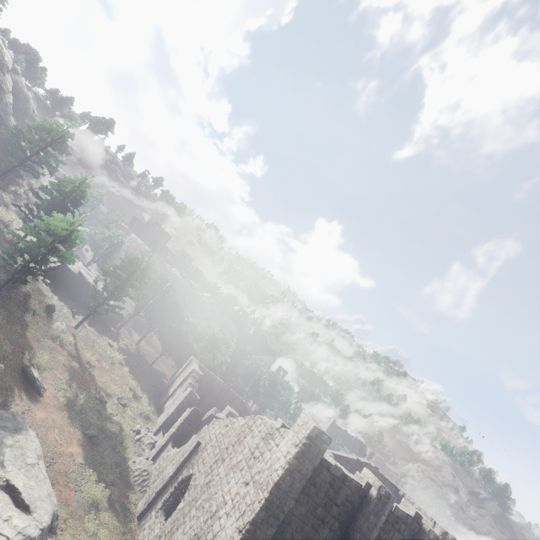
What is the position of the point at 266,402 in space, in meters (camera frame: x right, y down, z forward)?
(-0.91, 31.79, 65.00)

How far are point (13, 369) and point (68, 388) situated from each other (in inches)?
209

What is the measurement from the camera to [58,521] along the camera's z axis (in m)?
13.9

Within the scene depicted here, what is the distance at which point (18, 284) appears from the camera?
25.9 meters

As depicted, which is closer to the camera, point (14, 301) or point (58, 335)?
point (14, 301)

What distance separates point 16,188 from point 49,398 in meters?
36.1

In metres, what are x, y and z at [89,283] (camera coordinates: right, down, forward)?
(-24.36, 1.87, 36.34)

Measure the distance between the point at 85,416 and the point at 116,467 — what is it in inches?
185

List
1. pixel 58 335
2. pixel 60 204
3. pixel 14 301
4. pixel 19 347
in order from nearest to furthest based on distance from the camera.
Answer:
pixel 19 347
pixel 14 301
pixel 58 335
pixel 60 204

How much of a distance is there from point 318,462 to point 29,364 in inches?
815

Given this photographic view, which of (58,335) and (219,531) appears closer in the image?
(219,531)

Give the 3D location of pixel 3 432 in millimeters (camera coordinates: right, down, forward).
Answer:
(-12894, 7867, 13078)

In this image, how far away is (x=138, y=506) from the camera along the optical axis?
19109 millimetres

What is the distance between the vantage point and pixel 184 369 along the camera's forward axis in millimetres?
38125

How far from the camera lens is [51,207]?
29.2 meters

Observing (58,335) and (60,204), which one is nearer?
(58,335)

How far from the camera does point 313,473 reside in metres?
12.7

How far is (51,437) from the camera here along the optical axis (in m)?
17.5

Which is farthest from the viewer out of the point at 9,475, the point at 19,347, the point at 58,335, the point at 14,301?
the point at 58,335

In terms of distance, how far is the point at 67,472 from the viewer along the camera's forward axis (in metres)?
16.6

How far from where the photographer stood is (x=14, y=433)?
44.4 feet

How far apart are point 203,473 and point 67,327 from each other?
71.9 feet

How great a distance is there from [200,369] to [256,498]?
96.3ft
